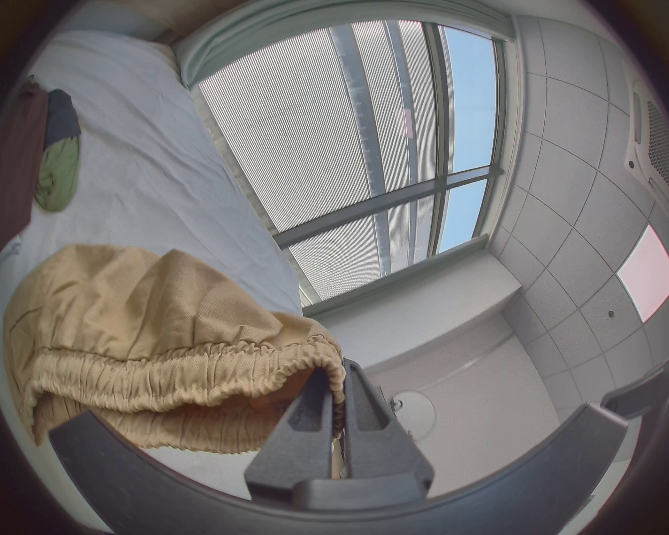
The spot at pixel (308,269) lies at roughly 70 in from the camera.
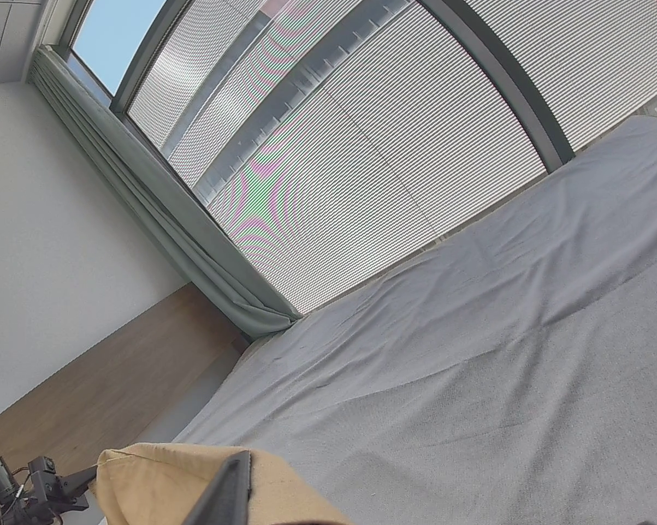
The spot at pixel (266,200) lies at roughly 51 in from the camera.
